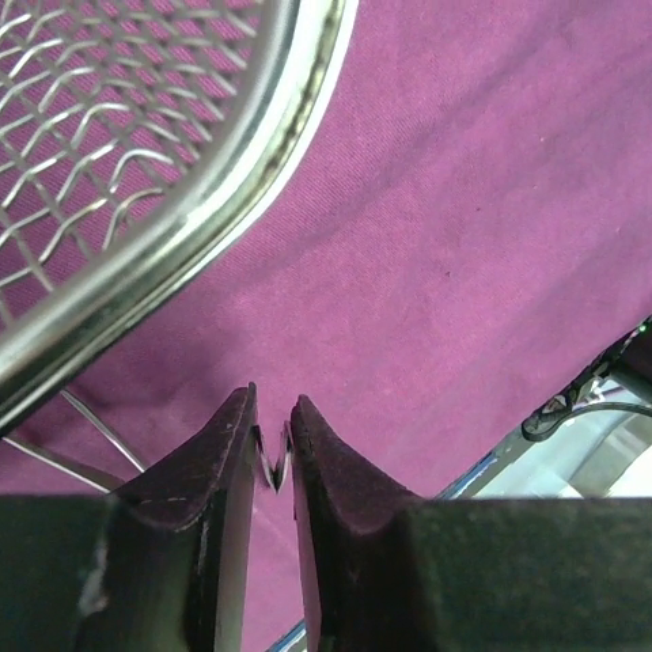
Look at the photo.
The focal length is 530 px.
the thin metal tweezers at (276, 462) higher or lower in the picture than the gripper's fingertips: lower
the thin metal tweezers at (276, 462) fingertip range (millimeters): 78
